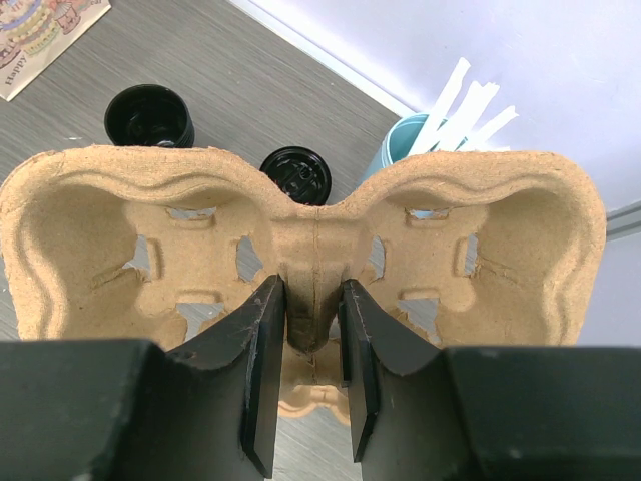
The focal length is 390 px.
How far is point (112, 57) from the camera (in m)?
0.578
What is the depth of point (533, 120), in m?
0.542
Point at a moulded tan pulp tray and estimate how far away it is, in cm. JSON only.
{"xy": [129, 230], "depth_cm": 16.5}
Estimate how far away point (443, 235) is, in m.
0.166
